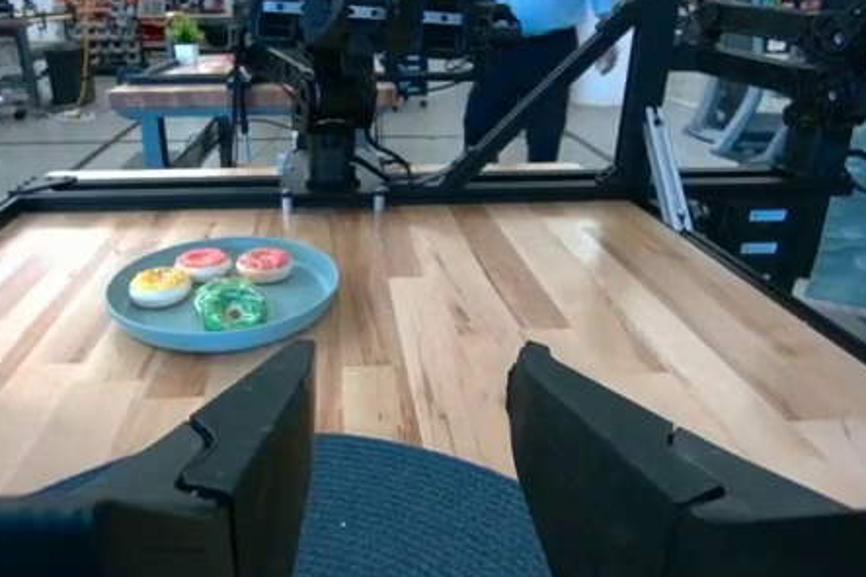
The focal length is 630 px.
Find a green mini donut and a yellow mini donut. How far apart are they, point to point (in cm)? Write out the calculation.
Green mini donut: pixel (233, 308), depth ≈ 48.9 cm
Yellow mini donut: pixel (158, 287), depth ≈ 52.1 cm
Gap across the image ≈ 7.0 cm
Depth gap = 52.1 - 48.9 = 3.2 cm
Distance = √(gap across the image² + depth gap²) = √(7.0² + 3.2²) = 7.7 cm
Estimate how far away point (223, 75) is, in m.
1.992
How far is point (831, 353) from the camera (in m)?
0.450
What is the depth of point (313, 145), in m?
0.741
